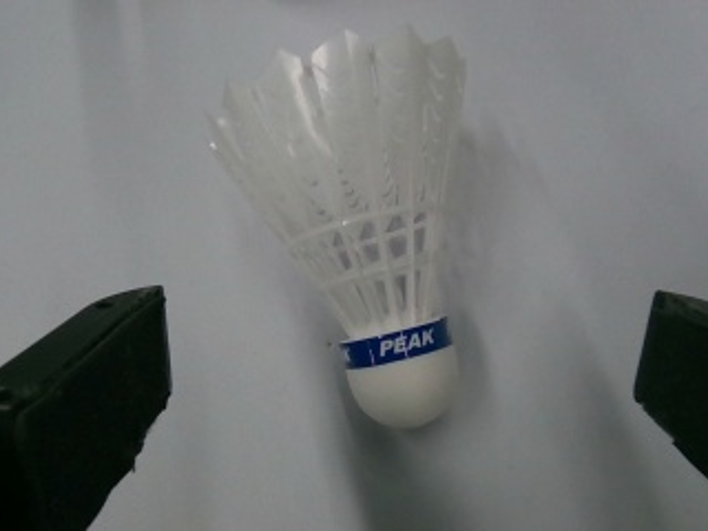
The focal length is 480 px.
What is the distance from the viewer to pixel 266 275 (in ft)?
0.480

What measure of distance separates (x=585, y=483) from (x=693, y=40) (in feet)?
0.417

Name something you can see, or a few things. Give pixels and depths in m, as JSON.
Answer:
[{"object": "white feather shuttlecock", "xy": [372, 246], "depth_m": 0.114}]

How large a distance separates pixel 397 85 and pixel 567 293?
69mm

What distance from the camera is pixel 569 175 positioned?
135 mm

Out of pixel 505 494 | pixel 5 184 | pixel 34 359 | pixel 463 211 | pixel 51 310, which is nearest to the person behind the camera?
pixel 34 359

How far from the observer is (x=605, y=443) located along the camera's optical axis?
0.112 meters

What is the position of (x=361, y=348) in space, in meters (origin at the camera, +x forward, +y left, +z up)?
(0.114, -0.002, -0.020)

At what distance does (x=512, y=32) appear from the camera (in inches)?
6.05

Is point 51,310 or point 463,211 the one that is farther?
point 51,310

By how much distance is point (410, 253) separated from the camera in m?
0.114

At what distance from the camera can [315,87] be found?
9.9 centimetres

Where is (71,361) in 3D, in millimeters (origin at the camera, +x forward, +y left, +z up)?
(63, 37, -13)

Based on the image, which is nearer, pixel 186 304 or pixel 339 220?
pixel 339 220

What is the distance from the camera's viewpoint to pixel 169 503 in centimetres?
13.2

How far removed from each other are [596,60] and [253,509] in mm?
161

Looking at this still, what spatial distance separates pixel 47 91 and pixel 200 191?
0.093m

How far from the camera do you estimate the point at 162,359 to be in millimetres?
85
